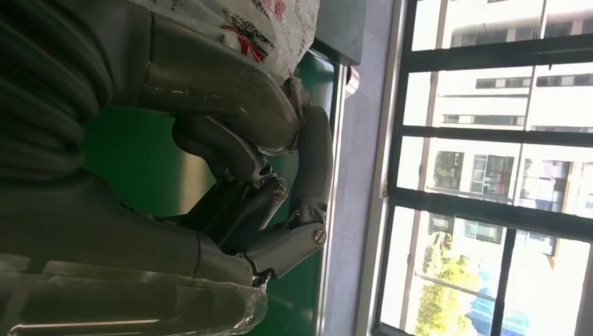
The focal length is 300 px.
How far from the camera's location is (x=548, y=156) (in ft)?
7.460

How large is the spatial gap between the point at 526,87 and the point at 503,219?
106.3 cm

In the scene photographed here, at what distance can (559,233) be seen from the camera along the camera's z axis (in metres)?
2.202

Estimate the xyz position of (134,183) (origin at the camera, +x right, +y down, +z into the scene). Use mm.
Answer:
(-183, 13, 341)

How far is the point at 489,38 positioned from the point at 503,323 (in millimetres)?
2333

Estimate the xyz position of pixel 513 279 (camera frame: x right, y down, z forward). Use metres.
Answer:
(1.739, 0.859, 2.374)

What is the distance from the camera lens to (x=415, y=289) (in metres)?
2.776

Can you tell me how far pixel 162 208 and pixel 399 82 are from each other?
281.4 cm

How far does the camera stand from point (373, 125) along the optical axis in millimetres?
2557

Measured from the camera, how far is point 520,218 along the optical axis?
232.0 cm

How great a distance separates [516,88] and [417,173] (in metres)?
1.018

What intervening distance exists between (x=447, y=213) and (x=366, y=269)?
89.4 cm

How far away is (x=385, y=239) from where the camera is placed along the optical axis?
2894mm

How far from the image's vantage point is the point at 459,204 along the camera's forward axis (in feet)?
8.340

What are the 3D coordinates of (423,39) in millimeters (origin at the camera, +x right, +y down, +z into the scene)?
(1162, -1199, 2713)

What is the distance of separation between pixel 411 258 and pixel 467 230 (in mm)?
551

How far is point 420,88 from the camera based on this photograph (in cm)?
274.3

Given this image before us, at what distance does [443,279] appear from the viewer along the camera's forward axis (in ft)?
8.708
